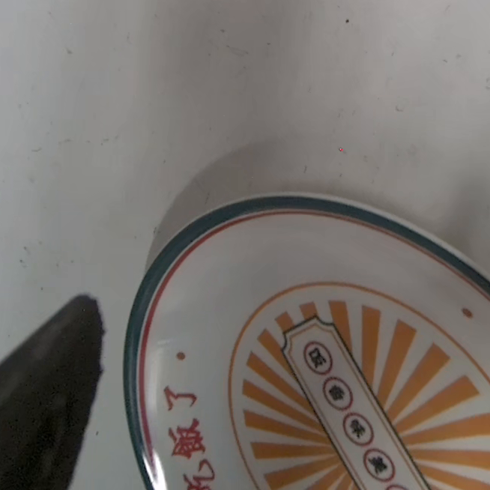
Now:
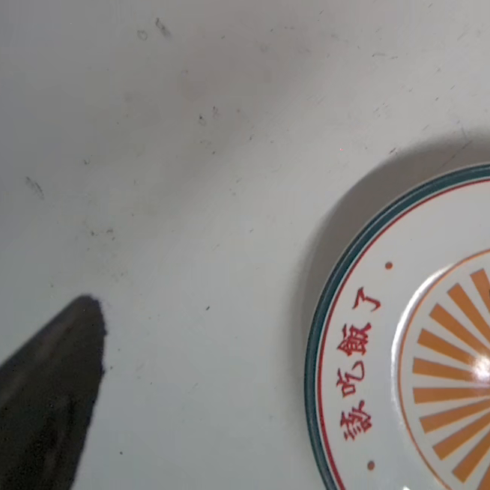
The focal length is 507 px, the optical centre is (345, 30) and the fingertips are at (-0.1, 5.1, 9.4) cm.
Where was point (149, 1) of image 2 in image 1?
out of view
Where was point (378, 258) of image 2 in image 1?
[167, 353]
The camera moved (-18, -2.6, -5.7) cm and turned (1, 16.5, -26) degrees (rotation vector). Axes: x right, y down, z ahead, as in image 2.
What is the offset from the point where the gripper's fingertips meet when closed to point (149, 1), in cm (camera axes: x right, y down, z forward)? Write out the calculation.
Same point in image 1: out of view, so can't triangulate
Estimated depth ≈ 24.2 cm
Right of the camera = (x - centre x) · depth / focal length = (149 - 345) · 24.2 / 507 = -9.4 cm
Down from the camera = (y - centre y) · depth / focal length = (1 - 30) · 24.2 / 507 = -1.4 cm
From the fingertips = (right, down, depth) - fingertips = (-9.4, -1.4, 24.2) - (-0.1, 5.1, 9.4) = (-9.3, -6.5, 14.8) cm
Is that point where the fingertips would close? no
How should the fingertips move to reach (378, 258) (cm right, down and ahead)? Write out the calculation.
Same point in image 1: (167, 353)
Lens distortion: small
Without the rotation = (167, 353) rotated by (-1, -16.5, 26) degrees = (-187, 263)
Parallax in x = -187 - 378 = -565 px
Pixels from centre = -187 - 345 = -532 px
Depth = (focal length · move right - pixels from centre · move ahead) / parallax = (507 · (-18) - (-532) · (-5.7)) / (-565) = (-9126 - 3032.4) / (-565) = -12158.4 / (-565) = 21.5 cm
Right of the camera ≈ 1.4 cm
Down from the camera ≈ 9.1 cm
From the fingertips = (right, down, depth) - fingertips = (1.4, 9.1, 21.5) - (-0.1, 5.1, 9.4) = (1.5, 4.0, 12.1) cm
Is that point where the fingertips would close? no
